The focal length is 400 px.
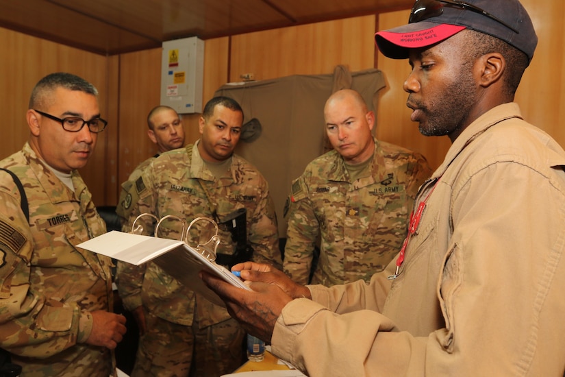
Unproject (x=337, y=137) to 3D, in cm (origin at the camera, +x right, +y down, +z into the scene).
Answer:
(34, -31, 244)

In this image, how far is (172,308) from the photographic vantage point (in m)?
2.44

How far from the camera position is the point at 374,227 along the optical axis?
2428 mm

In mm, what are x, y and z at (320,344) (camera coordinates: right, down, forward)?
(69, 285, 726)

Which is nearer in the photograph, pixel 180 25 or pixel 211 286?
pixel 211 286

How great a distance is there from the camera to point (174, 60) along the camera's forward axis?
4.07 meters

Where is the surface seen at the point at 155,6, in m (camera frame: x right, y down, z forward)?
(-1.00, -1.43, 3.12)

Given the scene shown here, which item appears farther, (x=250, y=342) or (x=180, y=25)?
(x=180, y=25)

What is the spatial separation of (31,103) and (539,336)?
1.97 metres

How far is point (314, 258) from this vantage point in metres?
2.91

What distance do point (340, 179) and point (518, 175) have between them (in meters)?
1.88

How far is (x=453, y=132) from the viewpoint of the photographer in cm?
99

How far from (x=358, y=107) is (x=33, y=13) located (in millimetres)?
2939

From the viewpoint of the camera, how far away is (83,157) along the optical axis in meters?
1.75

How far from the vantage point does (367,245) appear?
2412 millimetres

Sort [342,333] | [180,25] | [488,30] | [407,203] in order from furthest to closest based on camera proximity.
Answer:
[180,25] > [407,203] > [488,30] > [342,333]

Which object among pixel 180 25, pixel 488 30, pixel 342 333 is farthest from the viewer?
pixel 180 25

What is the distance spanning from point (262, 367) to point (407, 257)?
0.93 m

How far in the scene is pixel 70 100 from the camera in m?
1.73

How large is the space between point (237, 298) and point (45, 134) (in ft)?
4.30

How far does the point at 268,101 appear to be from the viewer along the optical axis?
363 centimetres

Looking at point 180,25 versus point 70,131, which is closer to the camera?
point 70,131

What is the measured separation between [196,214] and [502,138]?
6.75ft
